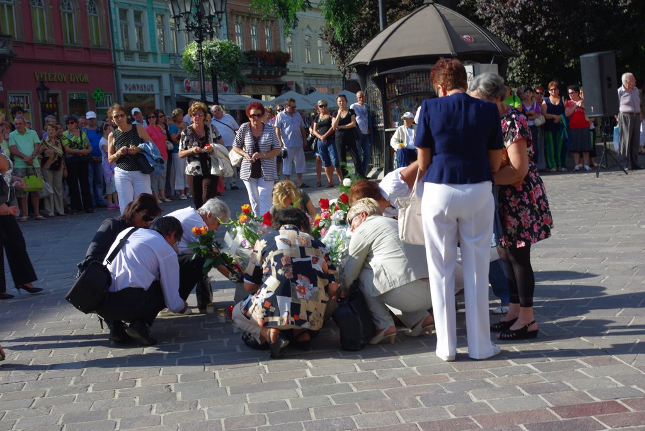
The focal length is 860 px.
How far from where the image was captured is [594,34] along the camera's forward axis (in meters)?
23.5

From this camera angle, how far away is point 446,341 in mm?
5668

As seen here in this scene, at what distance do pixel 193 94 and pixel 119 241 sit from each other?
134ft

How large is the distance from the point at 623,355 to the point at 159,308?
350cm

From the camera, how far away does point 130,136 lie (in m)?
10.7

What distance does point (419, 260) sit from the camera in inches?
248

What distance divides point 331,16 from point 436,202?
20.6 meters

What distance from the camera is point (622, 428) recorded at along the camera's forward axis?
426cm

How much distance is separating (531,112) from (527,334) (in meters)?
12.4

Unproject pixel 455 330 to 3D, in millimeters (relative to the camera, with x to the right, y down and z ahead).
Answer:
(872, 758, 5660)

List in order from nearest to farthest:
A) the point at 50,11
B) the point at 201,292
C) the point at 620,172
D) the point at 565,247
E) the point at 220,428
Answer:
the point at 220,428 < the point at 201,292 < the point at 565,247 < the point at 620,172 < the point at 50,11

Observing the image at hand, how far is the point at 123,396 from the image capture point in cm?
539

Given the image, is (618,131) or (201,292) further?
(618,131)

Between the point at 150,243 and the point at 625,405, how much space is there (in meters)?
3.72

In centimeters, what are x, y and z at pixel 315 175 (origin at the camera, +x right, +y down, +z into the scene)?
(-20, -107, 2330)

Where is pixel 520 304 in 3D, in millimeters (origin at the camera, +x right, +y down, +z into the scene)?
(1417, 635, 6160)

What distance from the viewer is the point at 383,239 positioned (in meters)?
6.31

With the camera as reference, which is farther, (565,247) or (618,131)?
(618,131)

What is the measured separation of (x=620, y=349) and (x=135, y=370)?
3297 mm

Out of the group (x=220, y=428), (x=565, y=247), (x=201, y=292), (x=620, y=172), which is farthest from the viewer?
(x=620, y=172)

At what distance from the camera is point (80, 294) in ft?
20.9

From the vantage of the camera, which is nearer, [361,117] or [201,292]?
[201,292]

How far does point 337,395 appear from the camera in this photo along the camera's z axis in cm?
512
